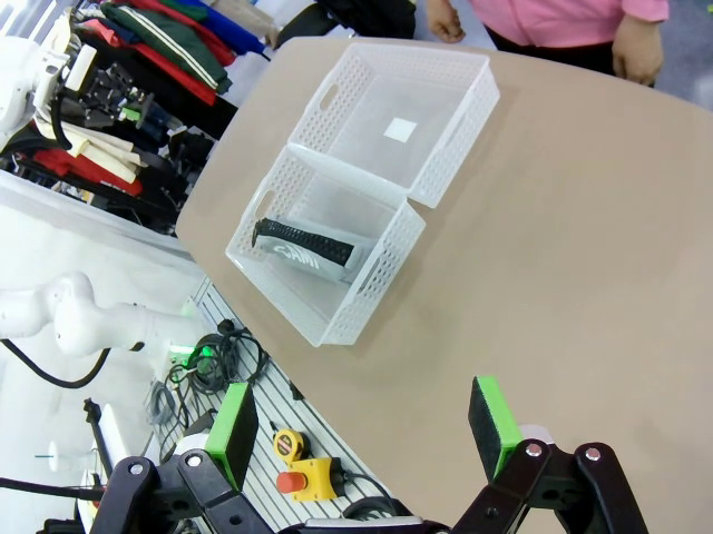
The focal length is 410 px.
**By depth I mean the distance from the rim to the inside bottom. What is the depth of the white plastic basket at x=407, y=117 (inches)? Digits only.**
2.9

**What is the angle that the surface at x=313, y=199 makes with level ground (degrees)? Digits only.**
1

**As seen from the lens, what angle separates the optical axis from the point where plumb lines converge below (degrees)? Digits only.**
41

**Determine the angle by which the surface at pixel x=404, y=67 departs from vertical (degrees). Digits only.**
11

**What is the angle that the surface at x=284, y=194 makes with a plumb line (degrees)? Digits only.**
8

